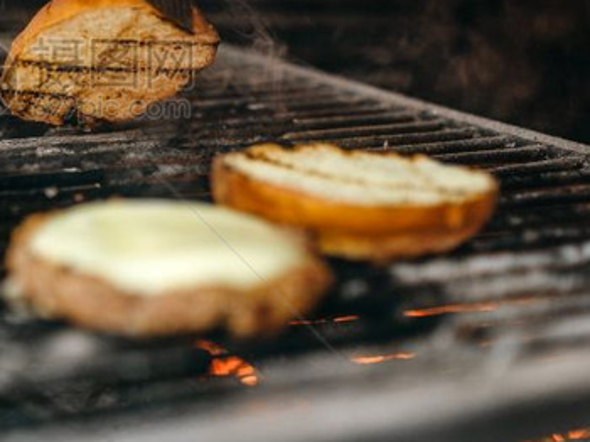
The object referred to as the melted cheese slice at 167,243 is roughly 3.5 inches long.
